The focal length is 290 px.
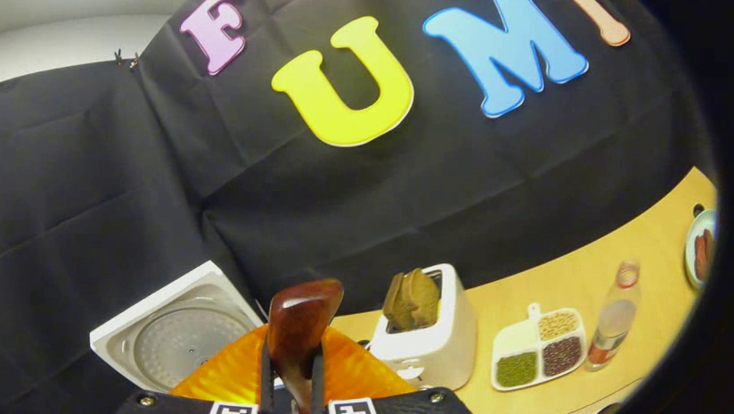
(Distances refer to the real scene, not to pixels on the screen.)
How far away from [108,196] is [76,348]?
657 millimetres

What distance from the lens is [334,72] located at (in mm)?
645

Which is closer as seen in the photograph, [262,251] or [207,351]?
[207,351]

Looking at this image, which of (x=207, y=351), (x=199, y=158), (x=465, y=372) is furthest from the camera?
(x=199, y=158)

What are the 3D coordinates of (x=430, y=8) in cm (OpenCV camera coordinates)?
(20.0, -52.9, 52.9)

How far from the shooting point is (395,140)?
0.665m

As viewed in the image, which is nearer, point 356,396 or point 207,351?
point 356,396

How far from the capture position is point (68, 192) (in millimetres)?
549

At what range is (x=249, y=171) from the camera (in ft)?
2.516

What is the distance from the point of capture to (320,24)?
0.608 m

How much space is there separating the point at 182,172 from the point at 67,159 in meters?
0.461

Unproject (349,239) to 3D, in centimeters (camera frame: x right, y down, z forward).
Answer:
(-4.5, 9.8, 76.6)

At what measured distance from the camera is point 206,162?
79.3cm

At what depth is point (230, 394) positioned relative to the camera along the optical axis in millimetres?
69

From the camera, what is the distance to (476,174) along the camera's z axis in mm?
642

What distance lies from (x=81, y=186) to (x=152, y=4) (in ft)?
6.825

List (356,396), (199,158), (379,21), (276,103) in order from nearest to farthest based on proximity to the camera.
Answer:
(356,396) → (379,21) → (276,103) → (199,158)

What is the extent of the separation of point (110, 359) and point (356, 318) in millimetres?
667

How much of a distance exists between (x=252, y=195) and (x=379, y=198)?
14.52 inches

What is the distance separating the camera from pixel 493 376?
373 millimetres

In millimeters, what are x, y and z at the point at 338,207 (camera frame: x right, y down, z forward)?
(-76, 1, 753)

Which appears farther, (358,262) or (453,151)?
(358,262)

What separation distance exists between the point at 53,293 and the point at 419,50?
4.419 ft
